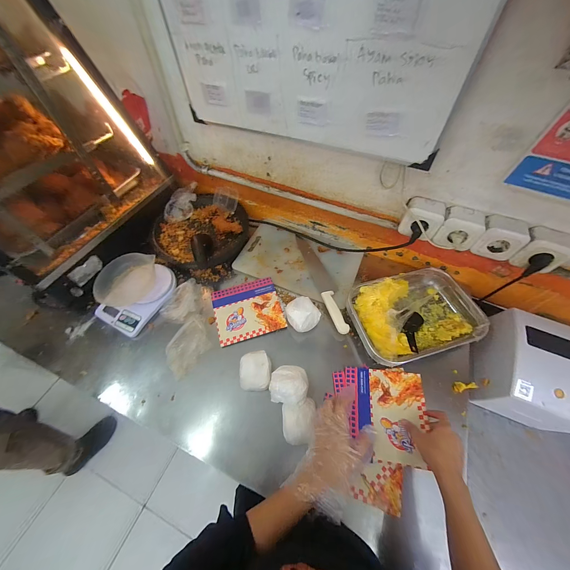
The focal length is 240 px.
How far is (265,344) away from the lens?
60.9 centimetres

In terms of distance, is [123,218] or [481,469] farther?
[123,218]

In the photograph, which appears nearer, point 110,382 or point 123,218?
point 110,382

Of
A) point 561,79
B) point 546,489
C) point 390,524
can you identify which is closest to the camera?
point 561,79

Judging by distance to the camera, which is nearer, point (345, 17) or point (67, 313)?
point (345, 17)

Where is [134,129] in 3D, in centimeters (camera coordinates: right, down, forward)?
(-39.0, -40.4, 62.8)

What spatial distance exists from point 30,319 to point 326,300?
0.796 metres

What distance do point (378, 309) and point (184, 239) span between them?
0.602 m

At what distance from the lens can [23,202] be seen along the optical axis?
572 millimetres

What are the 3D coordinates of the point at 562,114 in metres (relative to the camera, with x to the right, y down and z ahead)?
(0.443, -0.272, 0.386)

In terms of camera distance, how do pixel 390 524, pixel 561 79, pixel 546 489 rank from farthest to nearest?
pixel 546 489
pixel 390 524
pixel 561 79

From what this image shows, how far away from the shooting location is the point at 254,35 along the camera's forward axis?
45.8 centimetres

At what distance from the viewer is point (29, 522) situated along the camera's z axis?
1.091 metres

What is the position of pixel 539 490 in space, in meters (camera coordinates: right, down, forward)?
(0.560, 0.451, 0.531)

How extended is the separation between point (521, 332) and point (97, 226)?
1063mm

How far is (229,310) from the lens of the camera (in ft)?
2.117

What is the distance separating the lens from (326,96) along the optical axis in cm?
47.8

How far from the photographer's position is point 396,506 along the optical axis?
1.440ft

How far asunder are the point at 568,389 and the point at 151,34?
3.842ft

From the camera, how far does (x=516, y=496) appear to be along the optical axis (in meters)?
0.525

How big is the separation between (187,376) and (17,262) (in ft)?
1.403

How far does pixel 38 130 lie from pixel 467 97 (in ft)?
2.674

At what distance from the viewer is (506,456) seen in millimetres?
564
